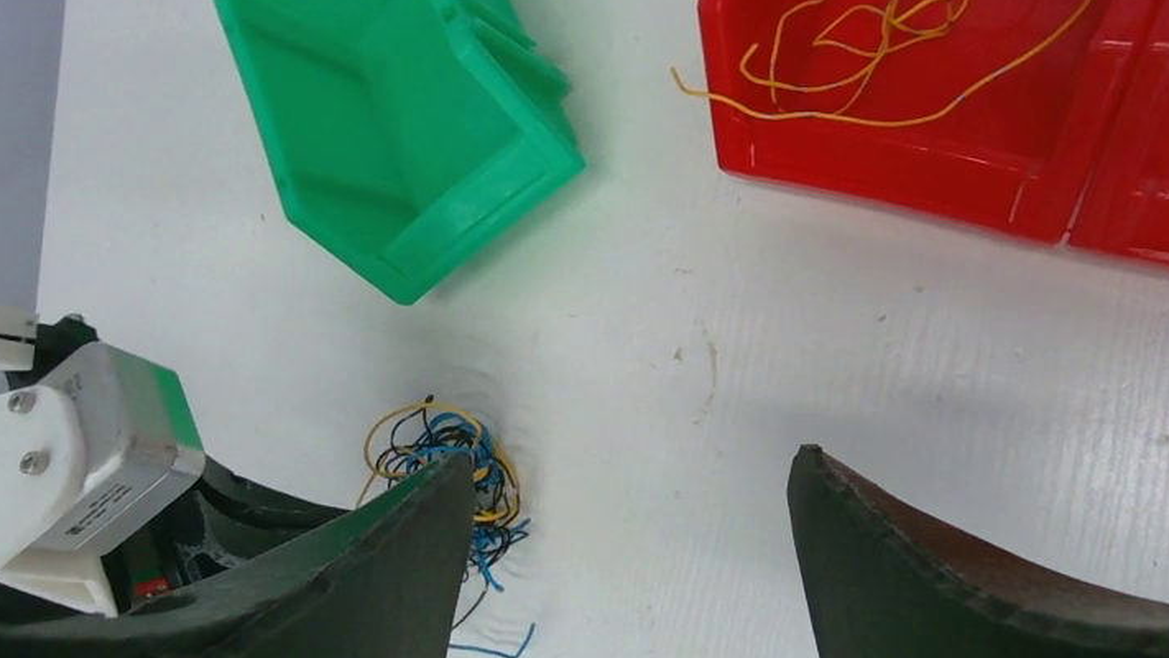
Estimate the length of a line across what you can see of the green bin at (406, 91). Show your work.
Real span ≈ 13.3 cm
Edge pixels: (267, 155), (546, 61)
Span in pixels = sqrt((546 - 267)^2 + (155 - 61)^2) = 294 px
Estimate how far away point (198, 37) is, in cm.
48.6
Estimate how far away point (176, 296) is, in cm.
49.2
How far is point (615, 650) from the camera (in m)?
0.321
